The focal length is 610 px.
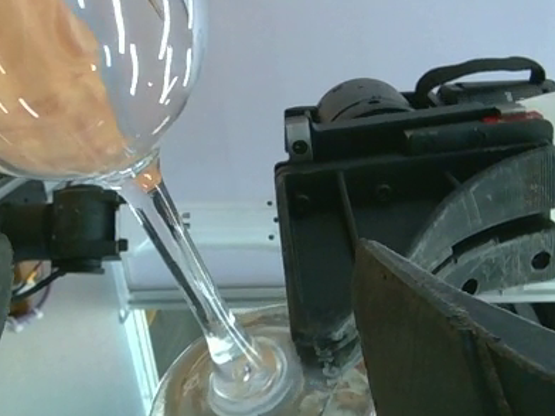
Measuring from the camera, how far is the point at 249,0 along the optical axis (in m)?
0.823

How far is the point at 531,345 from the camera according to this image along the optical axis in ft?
0.293

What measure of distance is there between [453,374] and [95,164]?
0.070 m

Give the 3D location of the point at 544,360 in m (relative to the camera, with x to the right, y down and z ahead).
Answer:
(0.033, 0.019, 0.084)

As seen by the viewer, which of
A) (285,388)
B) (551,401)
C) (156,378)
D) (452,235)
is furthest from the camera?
(156,378)

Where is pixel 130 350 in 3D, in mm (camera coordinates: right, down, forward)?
(-243, 235, 999)

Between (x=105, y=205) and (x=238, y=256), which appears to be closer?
(x=105, y=205)

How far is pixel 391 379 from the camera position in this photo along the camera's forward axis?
123 mm

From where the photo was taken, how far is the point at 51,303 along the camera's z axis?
0.744m

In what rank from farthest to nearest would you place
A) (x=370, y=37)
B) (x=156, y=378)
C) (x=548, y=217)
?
(x=156, y=378) → (x=370, y=37) → (x=548, y=217)

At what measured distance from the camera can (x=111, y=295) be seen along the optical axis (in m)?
0.930

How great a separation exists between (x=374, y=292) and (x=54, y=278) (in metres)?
0.630

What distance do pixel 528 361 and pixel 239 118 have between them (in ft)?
2.703

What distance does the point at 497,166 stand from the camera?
0.717 ft

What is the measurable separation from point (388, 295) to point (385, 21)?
75.1cm

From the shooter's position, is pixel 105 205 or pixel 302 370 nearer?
pixel 302 370

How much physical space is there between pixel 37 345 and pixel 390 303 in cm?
67.3

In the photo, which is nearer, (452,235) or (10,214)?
(452,235)

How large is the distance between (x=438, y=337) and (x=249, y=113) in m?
0.800

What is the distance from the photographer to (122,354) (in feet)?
3.154

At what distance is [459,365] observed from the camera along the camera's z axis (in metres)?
0.096

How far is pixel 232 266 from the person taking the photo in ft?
2.920

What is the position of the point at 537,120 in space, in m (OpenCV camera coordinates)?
(0.091, -0.031, 0.231)
